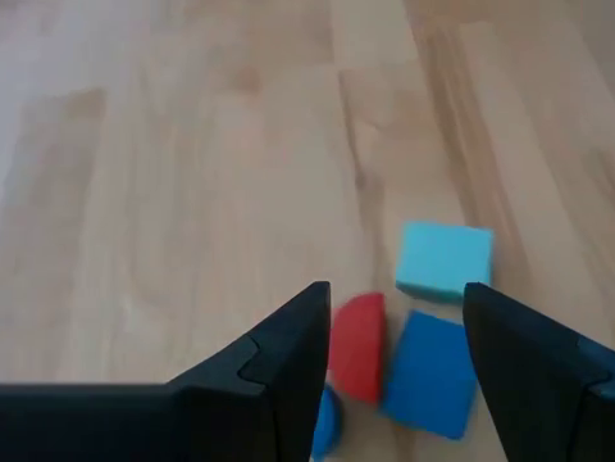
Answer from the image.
> After flipping this image so top swaps with bottom, is the blue block near [433, 380] on the right or left?
A) left
B) right
B)
> Where should a text box go to avoid covering the blue block near [433, 380], right or left?
A) right
B) left
B)
